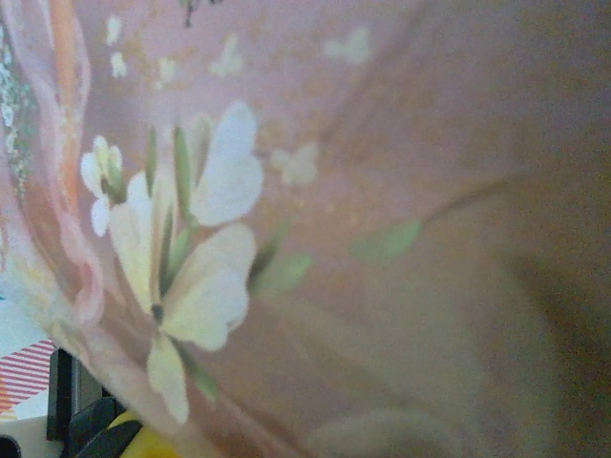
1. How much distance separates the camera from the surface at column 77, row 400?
Estimated at 13.8 cm.
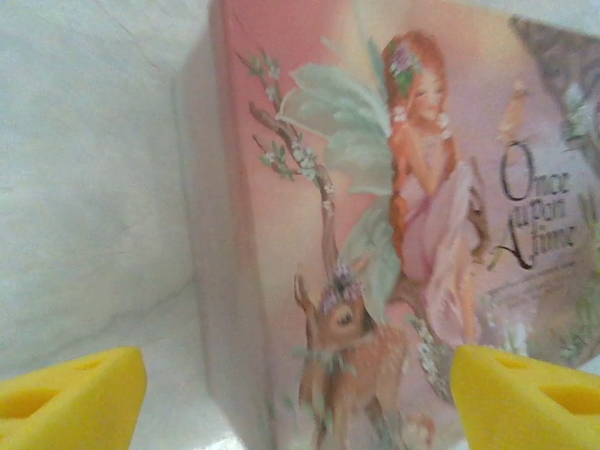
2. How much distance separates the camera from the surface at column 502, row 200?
Estimated at 16.2 cm.
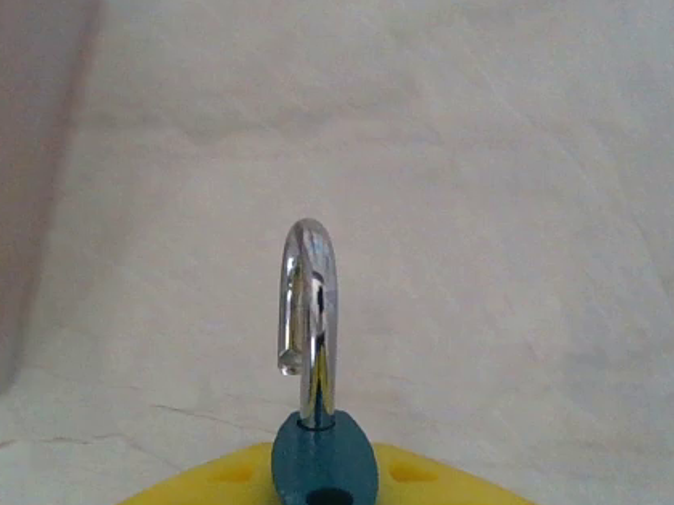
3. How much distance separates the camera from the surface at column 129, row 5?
Estimated at 25.0 cm.
